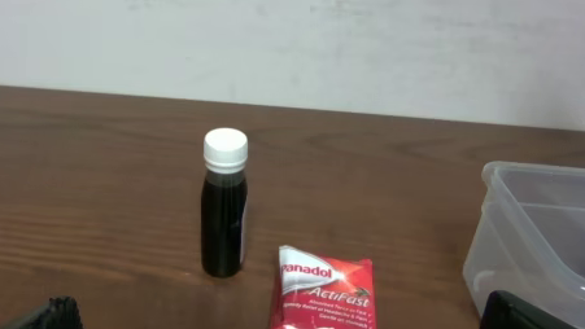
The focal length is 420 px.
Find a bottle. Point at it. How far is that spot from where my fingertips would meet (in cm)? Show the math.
Where the fingertips would meet: pixel (267, 315), depth ≈ 9.5 cm
Bottle: pixel (226, 141), depth ≈ 28.0 cm
Forward = object depth - fingertip depth = 28.0 - 9.5 = 18.5 cm
Right of the fingertips ≈ -2.9 cm
Down from the fingertips ≈ -5.0 cm
Distance = √(forward² + right² + down²) = √(18.5² + (-2.9)² + (-5.0)²) = 19.4 cm
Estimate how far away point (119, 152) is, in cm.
47.2
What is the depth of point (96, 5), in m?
0.532
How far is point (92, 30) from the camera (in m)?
0.550
